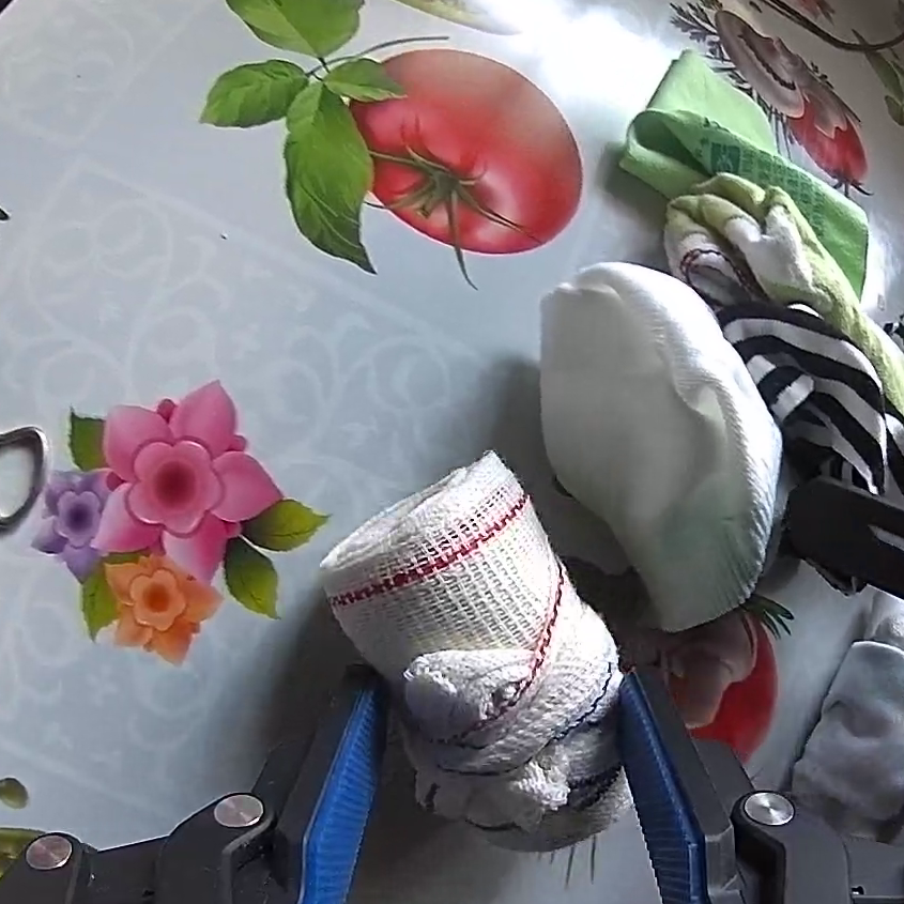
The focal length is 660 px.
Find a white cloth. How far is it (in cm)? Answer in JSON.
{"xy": [662, 439], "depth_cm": 12.7}
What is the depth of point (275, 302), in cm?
13.5
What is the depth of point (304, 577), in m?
0.136
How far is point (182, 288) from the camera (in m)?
0.126
